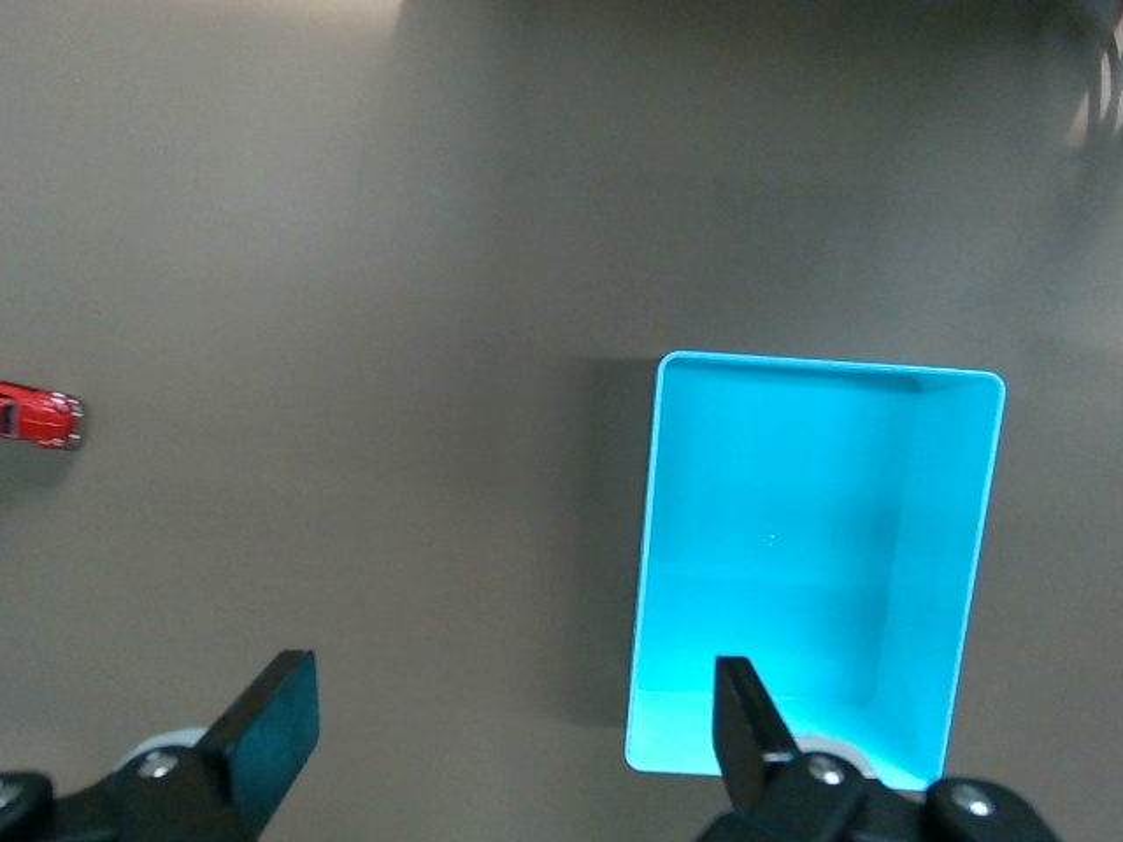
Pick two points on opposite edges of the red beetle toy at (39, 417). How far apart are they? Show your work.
True size ~ 4.1 cm
Edges: (35, 442), (44, 392)
Size in the image = sqrt((44 - 35)**2 + (442 - 392)**2) = 51 px
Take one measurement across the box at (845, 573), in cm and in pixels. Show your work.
True size ~ 25.2 cm
Edges: (643, 557), (973, 584)
Size in the image = sqrt((973 - 643)**2 + (584 - 557)**2) = 331 px
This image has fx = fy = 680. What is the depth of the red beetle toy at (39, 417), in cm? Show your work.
Distance = focal length * true size / size in the image = 680 * 4.1 / 51 = 54.7 cm
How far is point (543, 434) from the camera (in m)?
0.574
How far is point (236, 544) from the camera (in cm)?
59.1
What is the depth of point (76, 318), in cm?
56.8
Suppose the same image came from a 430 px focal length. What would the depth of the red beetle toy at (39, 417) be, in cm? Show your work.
Distance = focal length * true size / size in the image = 430 * 4.1 / 51 = 34.6 cm
